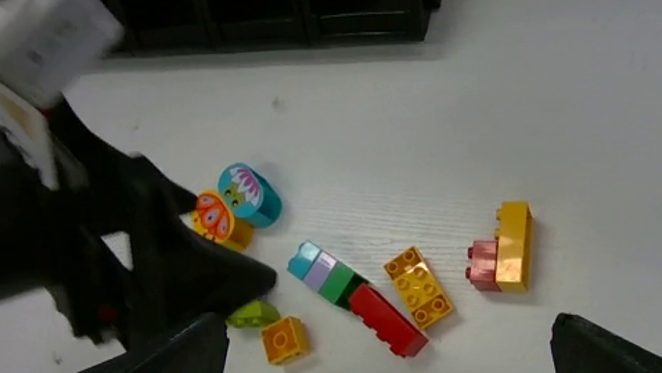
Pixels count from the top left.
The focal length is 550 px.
- How far forward must the end effector still travel before its fingertips draw even with the yellow brick at <515, 217>? Reply in plain English.
- Along where the gripper points, the separation between its tips and the yellow brick at <515, 217> is 202 millimeters.
- What side-to-side motion aligns the claw with the yellow brick at <515, 217>? Reply in plain English.
- The lateral shift required before the jaws line up with the yellow brick at <515, 217> is 95 millimeters to the right.
